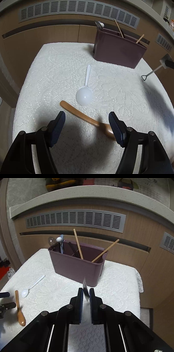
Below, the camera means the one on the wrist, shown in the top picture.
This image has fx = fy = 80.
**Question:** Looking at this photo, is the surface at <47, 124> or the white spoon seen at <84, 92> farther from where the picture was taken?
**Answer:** white spoon seen at <84, 92>

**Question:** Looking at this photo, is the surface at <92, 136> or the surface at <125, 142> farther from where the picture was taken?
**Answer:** surface at <92, 136>

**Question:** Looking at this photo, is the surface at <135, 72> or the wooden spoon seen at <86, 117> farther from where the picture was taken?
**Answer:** surface at <135, 72>

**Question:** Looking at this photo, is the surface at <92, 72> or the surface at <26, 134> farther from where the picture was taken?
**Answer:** surface at <92, 72>

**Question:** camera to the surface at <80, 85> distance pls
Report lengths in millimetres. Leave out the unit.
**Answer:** 193

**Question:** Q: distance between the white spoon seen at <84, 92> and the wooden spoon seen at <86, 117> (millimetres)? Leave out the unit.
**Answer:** 58

